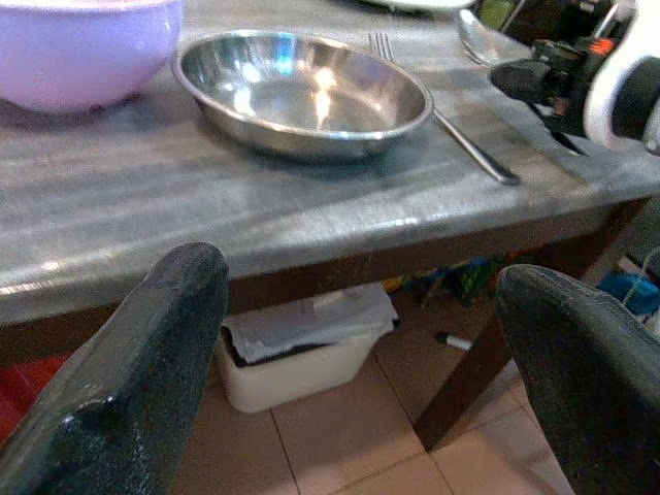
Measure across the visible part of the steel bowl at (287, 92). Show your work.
Actual span ≈ 14.6 cm
Edges: (172, 68), (422, 121)
Span in the image = √((422 − 172)² + (121 − 68)²) = 256 px
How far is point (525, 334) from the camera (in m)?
0.09
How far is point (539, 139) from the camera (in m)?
0.33
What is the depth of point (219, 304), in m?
0.09
